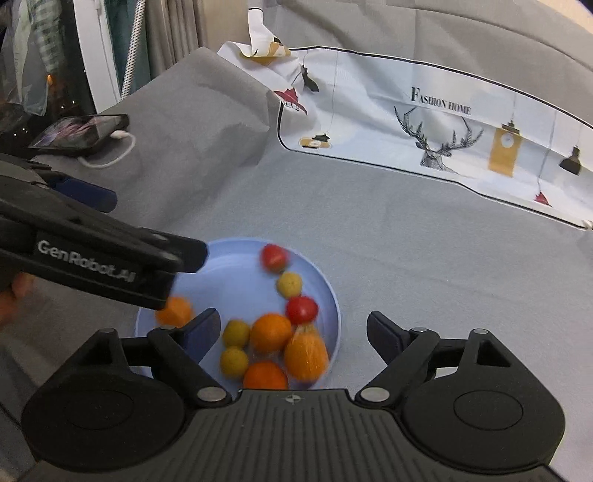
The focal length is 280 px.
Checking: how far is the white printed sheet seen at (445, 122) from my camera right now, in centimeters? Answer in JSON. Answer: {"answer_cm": 44.2}
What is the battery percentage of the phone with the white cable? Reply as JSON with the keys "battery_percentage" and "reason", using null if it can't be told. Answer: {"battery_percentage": null, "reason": "The photo does not show a readable battery level."}
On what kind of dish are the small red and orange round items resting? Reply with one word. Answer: Plate
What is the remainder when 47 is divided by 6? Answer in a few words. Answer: The remainder is 5.
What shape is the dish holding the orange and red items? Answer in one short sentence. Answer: The dish is round.
